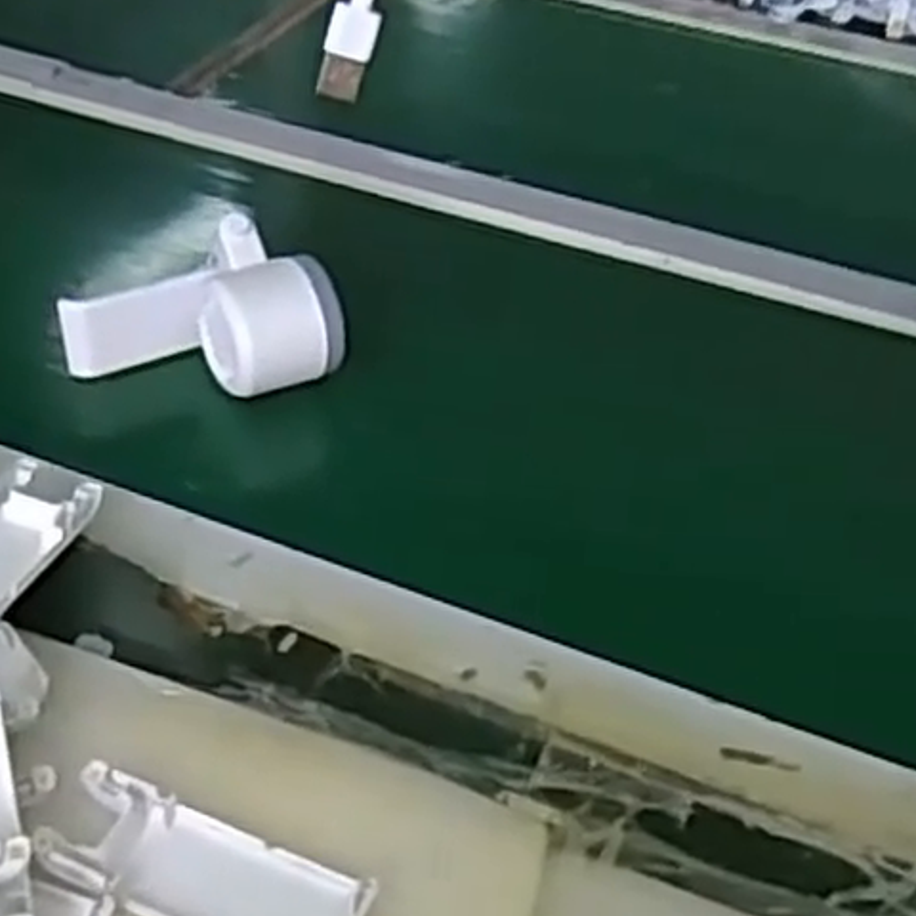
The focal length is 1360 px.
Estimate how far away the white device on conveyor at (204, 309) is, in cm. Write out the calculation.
Endpoints: (64, 358), (332, 284)
Real size ≈ 13.2 cm
Size in pixels = sqrt((332 - 64)^2 + (358 - 284)^2) = 278 px
Distance from the camera = focal length * real size / size in pixels = 1360 * 13.2 / 278 = 64.6 cm
